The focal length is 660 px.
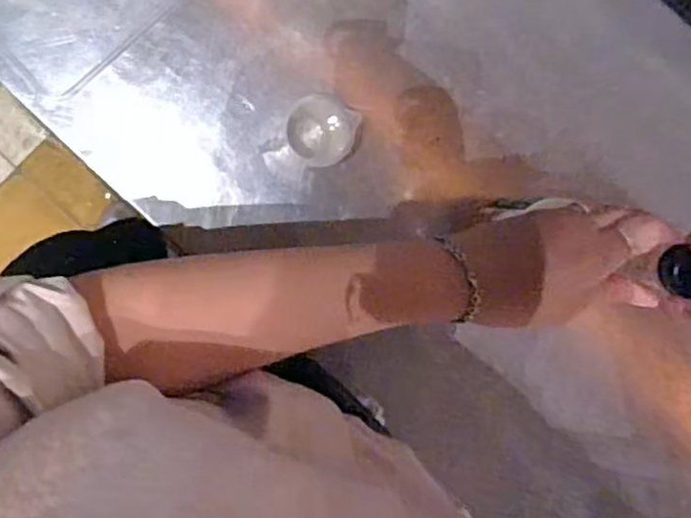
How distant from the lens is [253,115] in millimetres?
540

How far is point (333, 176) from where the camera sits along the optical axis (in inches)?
22.07

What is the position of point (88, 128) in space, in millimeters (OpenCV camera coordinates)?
(-218, -111, 520)

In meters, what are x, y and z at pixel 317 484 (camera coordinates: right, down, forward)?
(-0.014, 0.085, 0.278)

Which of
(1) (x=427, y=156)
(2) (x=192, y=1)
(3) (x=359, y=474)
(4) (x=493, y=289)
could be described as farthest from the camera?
(1) (x=427, y=156)

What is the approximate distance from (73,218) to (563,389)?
93.2 centimetres

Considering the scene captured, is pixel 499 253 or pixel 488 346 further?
pixel 488 346

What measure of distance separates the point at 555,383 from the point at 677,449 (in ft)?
0.366

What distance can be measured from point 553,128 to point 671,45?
139 mm

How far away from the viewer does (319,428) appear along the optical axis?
1.151ft

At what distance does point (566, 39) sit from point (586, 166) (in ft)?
0.378

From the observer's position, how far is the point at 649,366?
0.626 m

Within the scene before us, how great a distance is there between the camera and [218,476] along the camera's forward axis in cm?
24.2

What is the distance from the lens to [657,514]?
649 mm

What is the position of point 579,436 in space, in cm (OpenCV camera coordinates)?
(19.1, 14.0, 63.3)

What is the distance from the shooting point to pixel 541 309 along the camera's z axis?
0.413m

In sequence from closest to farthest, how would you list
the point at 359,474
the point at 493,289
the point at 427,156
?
the point at 359,474 → the point at 493,289 → the point at 427,156

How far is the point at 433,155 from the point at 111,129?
278 millimetres

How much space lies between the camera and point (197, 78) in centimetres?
52.8

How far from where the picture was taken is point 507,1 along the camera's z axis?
580 mm

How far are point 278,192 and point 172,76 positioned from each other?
134mm

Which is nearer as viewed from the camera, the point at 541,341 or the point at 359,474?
the point at 359,474

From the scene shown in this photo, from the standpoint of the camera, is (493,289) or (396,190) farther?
(396,190)
